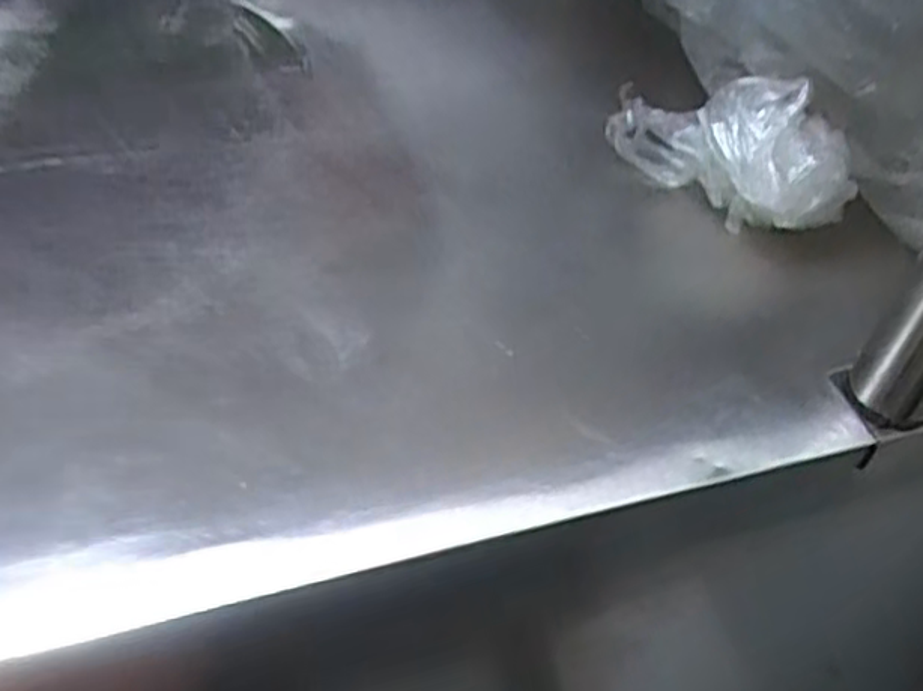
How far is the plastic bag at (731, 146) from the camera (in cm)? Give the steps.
Opposite edges: (614, 150), (844, 136)
True size ≈ 12.5 cm
Size in the image = sqrt((844 - 614)^2 + (150 - 136)^2) = 230 px
Focal length ≈ 920 px
Distance from the camera = focal length * true size / size in the image = 920 * 12.5 / 230 = 50.0 cm
